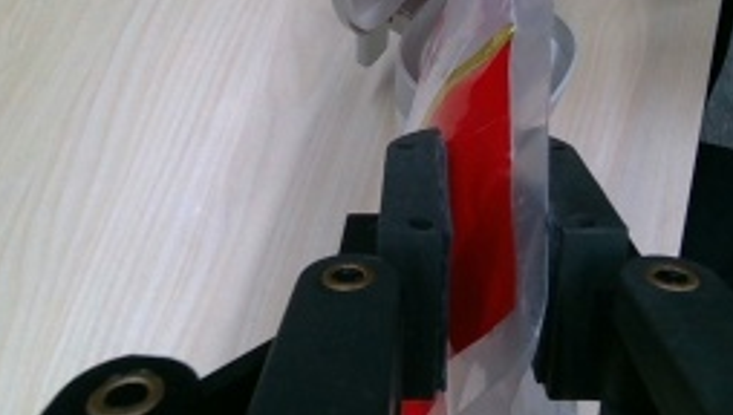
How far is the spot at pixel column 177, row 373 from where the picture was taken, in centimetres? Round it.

~7 cm

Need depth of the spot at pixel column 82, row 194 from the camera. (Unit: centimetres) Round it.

~38 cm

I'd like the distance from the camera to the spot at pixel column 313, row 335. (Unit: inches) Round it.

~3 in

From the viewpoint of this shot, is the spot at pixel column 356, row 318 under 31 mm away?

Nope

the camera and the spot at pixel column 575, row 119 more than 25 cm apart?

Yep

